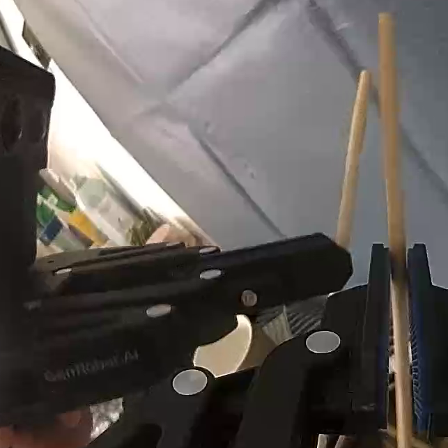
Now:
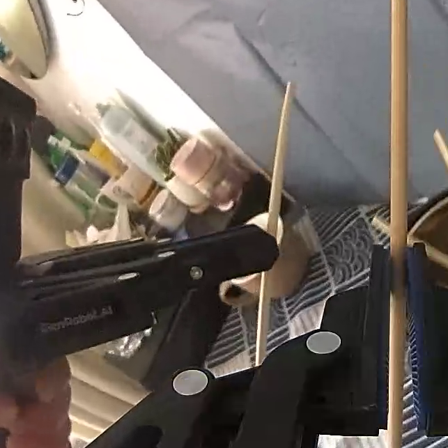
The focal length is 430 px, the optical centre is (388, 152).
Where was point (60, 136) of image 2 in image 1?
[46, 193]
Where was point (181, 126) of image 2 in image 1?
[156, 208]
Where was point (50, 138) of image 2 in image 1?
[37, 195]
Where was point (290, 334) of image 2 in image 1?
hidden
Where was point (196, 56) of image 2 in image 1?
[158, 149]
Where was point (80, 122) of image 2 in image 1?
[59, 189]
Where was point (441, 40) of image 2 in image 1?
[409, 172]
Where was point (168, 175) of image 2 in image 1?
hidden
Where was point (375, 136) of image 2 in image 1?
hidden
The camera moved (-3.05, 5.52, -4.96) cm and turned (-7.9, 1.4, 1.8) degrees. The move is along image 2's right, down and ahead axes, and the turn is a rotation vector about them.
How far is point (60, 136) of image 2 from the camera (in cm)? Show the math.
In image 1: (46, 193)
Lens distortion: too large to triangulate
Depth ≈ 75.7 cm
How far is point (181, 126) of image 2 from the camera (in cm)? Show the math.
In image 1: (156, 208)
Lens distortion: too large to triangulate
Depth ≈ 58.3 cm
